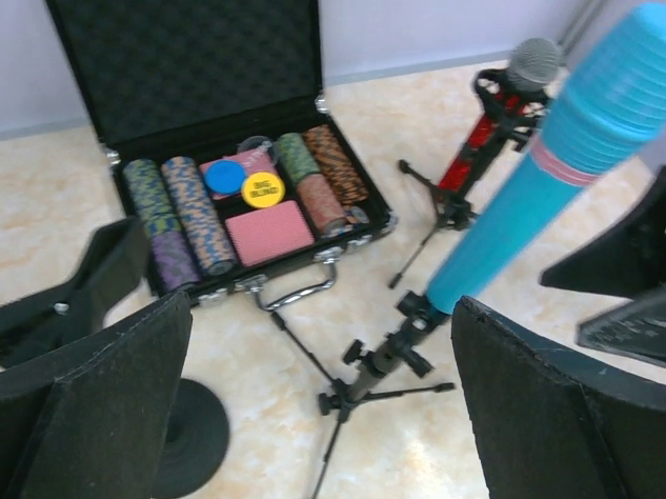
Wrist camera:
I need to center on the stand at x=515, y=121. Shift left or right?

Right.

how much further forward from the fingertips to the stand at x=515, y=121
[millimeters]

302mm.

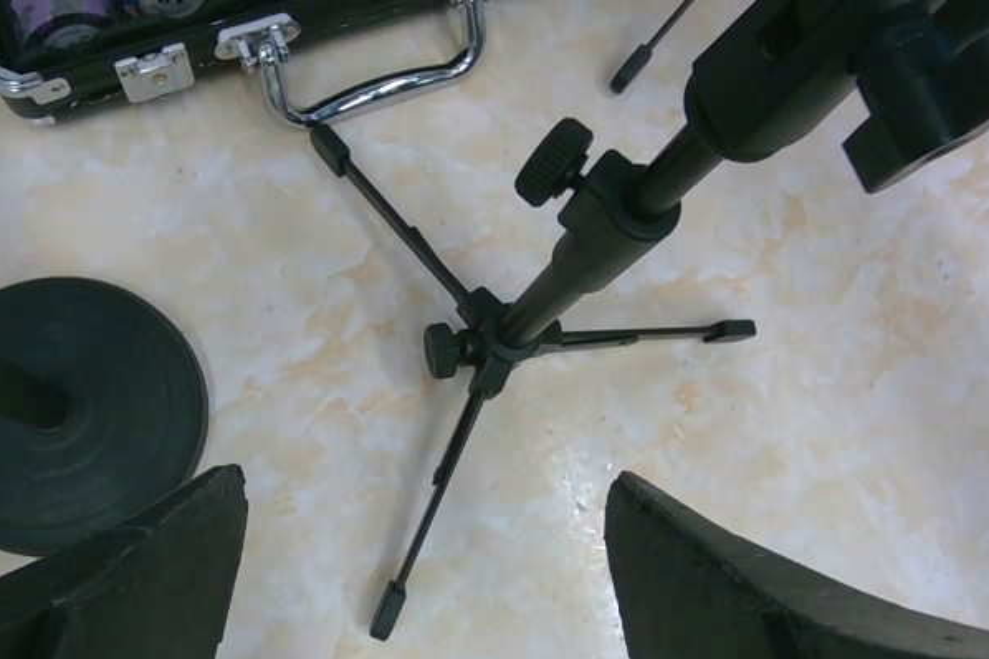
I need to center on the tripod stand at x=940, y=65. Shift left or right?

Right.

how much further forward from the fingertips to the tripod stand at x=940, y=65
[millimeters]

10mm.

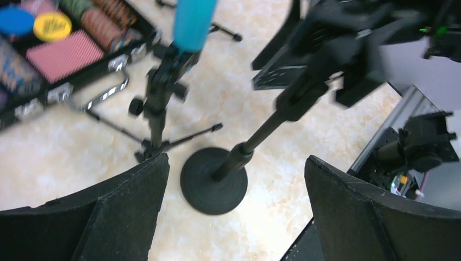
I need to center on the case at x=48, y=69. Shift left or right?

Left.

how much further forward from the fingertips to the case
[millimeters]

216mm.

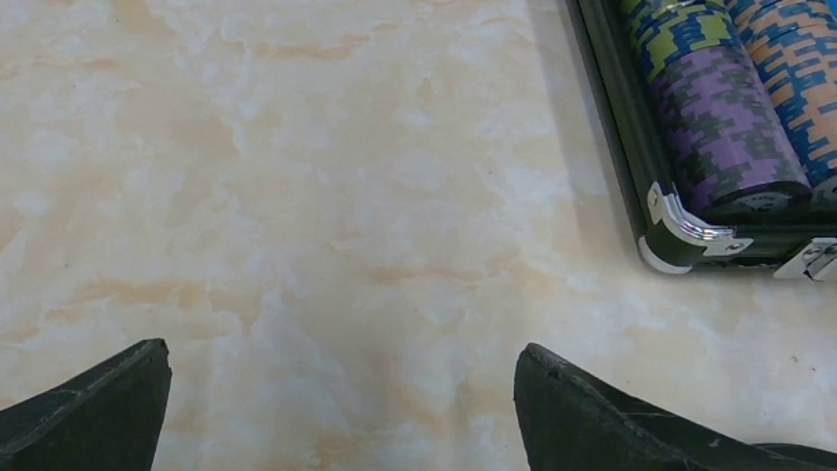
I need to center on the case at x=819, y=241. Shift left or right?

Right.

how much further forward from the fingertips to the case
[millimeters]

60mm.

